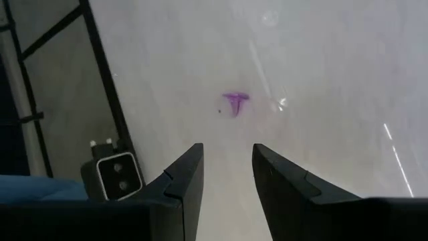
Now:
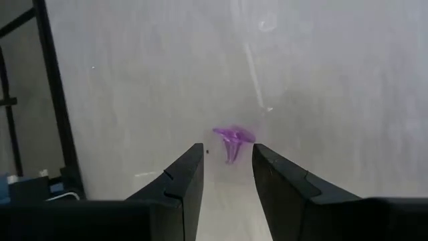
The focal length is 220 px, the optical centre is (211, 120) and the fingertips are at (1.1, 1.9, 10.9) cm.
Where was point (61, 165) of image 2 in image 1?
[116, 138]
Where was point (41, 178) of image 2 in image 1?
[108, 145]
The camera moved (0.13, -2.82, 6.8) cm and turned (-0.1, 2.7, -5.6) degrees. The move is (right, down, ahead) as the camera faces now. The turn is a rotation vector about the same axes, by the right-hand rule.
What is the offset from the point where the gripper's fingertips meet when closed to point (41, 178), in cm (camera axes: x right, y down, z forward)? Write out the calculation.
In image 1: (108, 145)
Lens distortion: small
With the camera's turn undone = (108, 145) rotated by (0.1, -2.7, 5.6) degrees = (93, 134)
Disparity in x = 93 - 41 = 52 px
Pixels from centre = 93 - 211 = -118 px
Depth = (focal length * move right - pixels from centre * move ahead) / disparity = (220 * 0.13 - (-118) * 6.8) / 52 = (28.6 - (-802.4)) / 52 = 831 / 52 = 16.0 cm
Right of the camera ≈ -12.6 cm
Down from the camera ≈ 4.3 cm
Offset = (right, down, depth) - fingertips = (-12.6, 4.3, 16.0) - (1.1, 1.9, 10.9) = (-13.7, 2.4, 5.1) cm
Is that point where the fingertips would close? no
